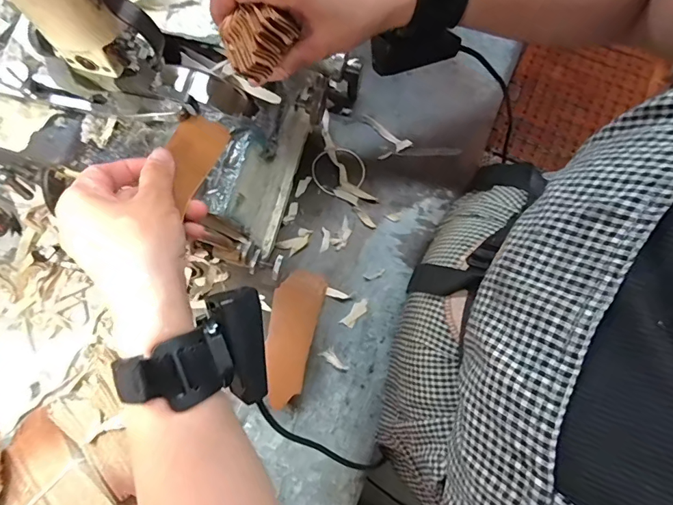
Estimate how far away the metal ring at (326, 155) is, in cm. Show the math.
Endpoints: (310, 170), (366, 170)
Actual size ≈ 6.0 cm
Apparent size = 366 - 310 = 56 px
Focal length ≈ 430 px
Depth = focal length · actual size / apparent size = 430 · 6.0 / 56 = 46.1 cm
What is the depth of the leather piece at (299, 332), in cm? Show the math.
Endpoints: (306, 271), (272, 408)
Actual size ≈ 13.4 cm
Apparent size = √((306 - 272)² + (408 - 271)²) = 141 px
Depth = focal length · actual size / apparent size = 430 · 13.4 / 141 = 40.9 cm
